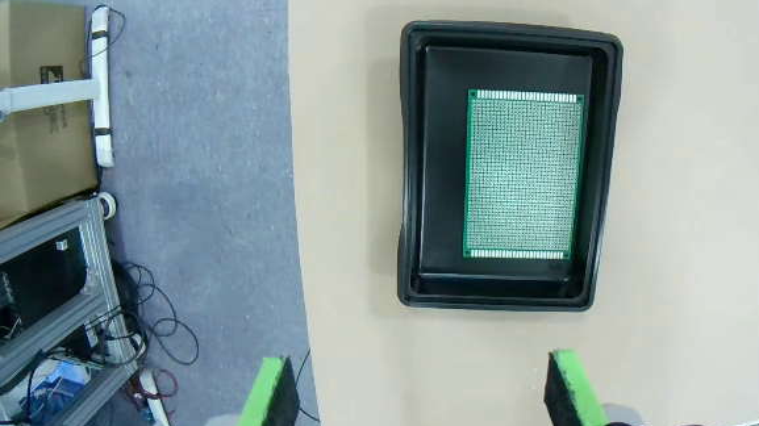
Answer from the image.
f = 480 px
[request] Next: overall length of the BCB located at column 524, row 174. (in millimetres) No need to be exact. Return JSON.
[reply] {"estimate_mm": 117}
